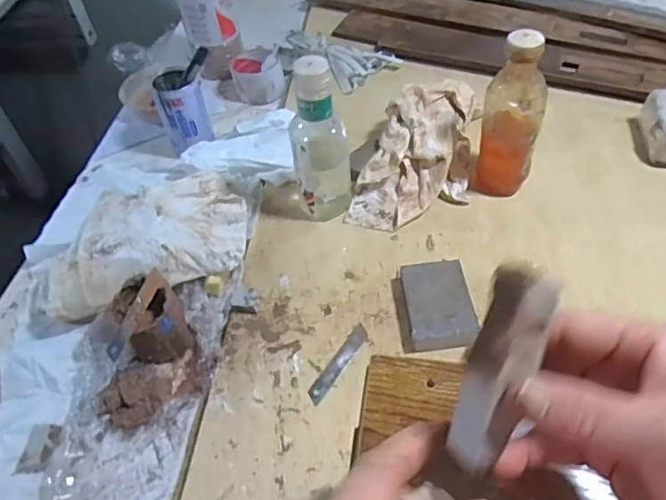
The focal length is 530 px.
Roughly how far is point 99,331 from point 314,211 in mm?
280

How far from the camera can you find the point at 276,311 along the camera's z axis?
1.969 feet

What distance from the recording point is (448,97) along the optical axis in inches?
27.50

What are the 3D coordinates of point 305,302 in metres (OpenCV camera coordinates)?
(-0.031, 0.060, 0.607)

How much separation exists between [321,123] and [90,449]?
0.41 metres

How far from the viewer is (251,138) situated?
2.486 feet

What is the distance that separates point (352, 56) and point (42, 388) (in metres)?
0.65

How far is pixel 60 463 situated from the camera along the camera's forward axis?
20.24 inches

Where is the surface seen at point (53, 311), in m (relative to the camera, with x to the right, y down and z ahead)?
(-0.299, 0.066, 0.587)

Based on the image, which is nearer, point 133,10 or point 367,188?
point 367,188

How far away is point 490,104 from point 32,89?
166.0 cm

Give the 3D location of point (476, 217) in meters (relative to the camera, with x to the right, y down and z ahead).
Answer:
(0.184, -0.041, 0.669)

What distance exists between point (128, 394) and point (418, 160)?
0.43 m

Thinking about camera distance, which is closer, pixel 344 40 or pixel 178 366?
pixel 178 366

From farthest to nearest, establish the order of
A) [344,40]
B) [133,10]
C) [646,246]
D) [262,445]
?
1. [133,10]
2. [344,40]
3. [646,246]
4. [262,445]

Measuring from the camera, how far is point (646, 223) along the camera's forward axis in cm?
63.6

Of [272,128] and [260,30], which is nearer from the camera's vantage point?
[272,128]

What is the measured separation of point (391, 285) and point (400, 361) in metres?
0.31

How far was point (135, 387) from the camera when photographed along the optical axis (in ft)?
1.84

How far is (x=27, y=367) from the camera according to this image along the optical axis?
573 mm

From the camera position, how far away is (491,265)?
0.61 metres

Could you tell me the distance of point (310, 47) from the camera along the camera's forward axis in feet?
3.00

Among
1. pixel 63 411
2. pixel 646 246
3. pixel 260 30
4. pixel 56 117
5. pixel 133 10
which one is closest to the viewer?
pixel 63 411
